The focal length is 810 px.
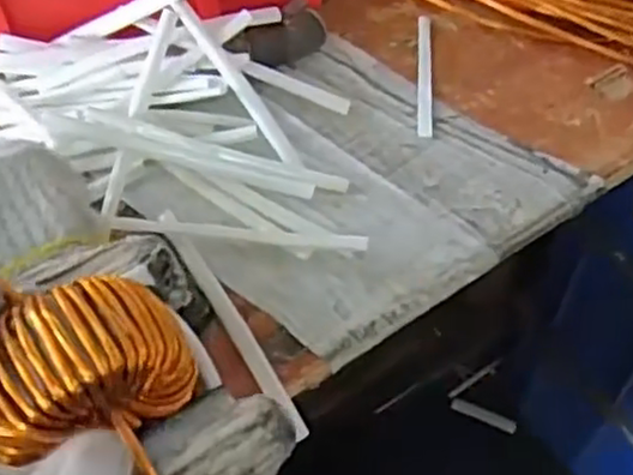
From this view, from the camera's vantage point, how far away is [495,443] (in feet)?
4.265

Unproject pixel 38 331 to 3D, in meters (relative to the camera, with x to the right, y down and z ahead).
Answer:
(-0.087, 0.030, 0.260)

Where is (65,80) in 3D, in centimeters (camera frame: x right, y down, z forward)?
(-16.1, -10.1, 53.5)

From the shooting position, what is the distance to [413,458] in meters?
1.361

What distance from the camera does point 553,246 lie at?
37.75 inches

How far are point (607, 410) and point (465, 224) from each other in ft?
2.106

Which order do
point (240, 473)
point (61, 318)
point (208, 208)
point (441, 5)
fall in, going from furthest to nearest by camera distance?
point (441, 5)
point (208, 208)
point (240, 473)
point (61, 318)

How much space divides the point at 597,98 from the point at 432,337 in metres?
0.801

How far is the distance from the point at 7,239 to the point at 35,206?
20 millimetres

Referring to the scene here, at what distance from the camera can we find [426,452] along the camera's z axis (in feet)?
4.440

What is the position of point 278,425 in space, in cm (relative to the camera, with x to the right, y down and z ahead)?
(-1.4, 6.8, 29.6)

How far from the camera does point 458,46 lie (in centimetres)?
59.7

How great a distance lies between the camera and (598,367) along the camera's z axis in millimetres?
998

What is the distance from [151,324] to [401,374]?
1123 millimetres

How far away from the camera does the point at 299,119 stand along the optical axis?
0.551 meters

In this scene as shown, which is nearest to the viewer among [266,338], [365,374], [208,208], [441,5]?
[266,338]

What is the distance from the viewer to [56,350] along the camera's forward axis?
10.10 inches

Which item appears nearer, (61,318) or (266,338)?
(61,318)

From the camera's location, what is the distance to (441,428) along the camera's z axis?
52.56 inches

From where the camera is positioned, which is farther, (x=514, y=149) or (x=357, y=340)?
(x=514, y=149)

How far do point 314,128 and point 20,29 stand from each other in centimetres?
20.8

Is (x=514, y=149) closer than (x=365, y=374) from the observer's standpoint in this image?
Yes

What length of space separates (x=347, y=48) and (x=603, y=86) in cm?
18.6
